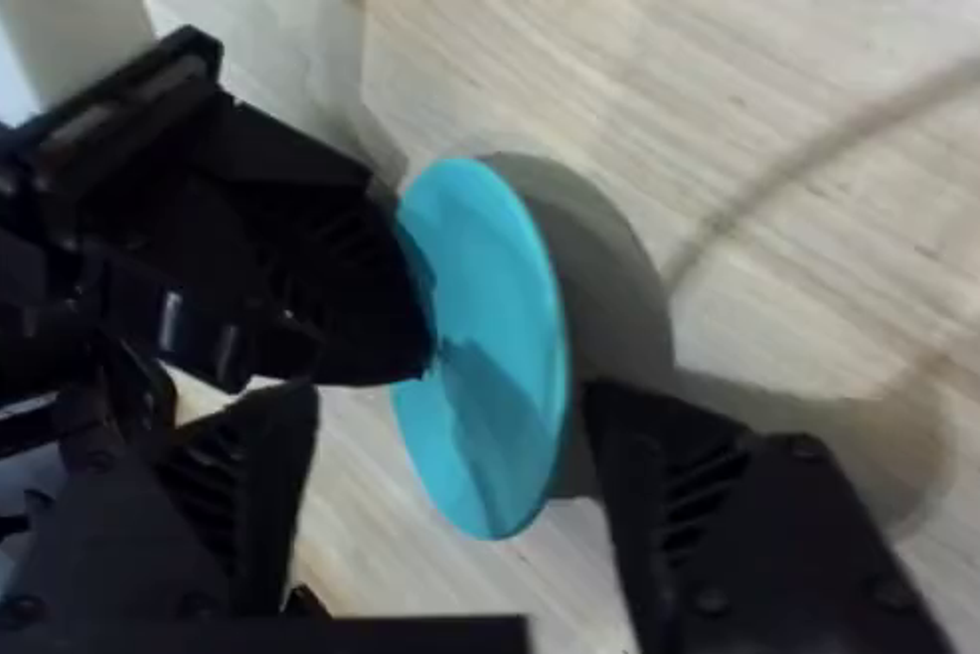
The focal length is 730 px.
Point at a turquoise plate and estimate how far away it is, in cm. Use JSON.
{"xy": [486, 368], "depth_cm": 21.9}
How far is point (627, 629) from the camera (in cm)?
23.9
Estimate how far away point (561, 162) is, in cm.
21.0
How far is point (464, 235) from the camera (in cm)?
22.0
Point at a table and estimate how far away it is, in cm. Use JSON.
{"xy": [796, 199], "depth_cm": 17.0}
